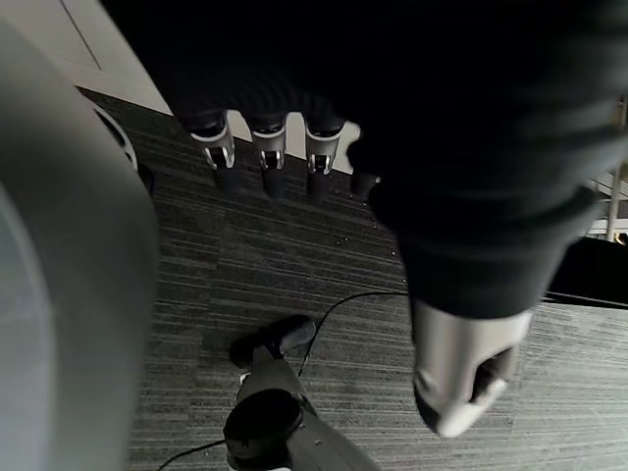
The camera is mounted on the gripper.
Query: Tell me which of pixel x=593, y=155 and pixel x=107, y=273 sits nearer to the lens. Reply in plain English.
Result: The nearer one is pixel x=593, y=155.
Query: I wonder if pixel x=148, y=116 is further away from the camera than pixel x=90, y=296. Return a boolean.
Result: True
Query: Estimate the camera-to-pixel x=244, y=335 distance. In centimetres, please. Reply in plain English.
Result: 66.3 cm from the camera.
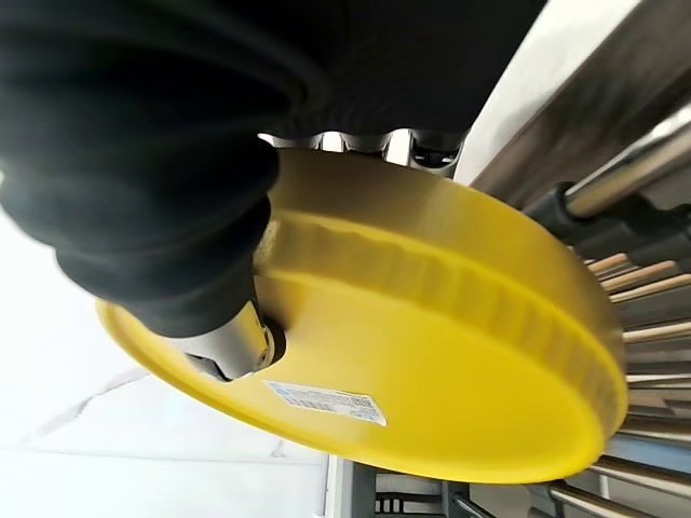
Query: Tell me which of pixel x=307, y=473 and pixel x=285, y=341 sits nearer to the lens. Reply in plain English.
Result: The nearer one is pixel x=285, y=341.
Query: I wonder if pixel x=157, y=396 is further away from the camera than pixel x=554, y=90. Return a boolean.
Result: True
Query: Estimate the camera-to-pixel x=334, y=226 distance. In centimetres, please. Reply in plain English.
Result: 8.4 cm from the camera.
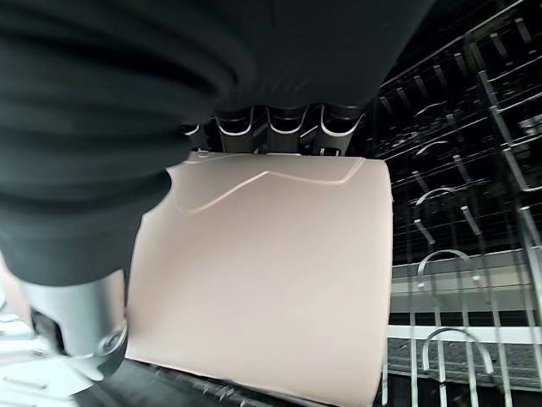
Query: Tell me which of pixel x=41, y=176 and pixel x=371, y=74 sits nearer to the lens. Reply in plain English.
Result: The nearer one is pixel x=41, y=176.
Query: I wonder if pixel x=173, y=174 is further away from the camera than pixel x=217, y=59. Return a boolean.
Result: True
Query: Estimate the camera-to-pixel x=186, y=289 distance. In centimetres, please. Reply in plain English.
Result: 10.5 cm from the camera.
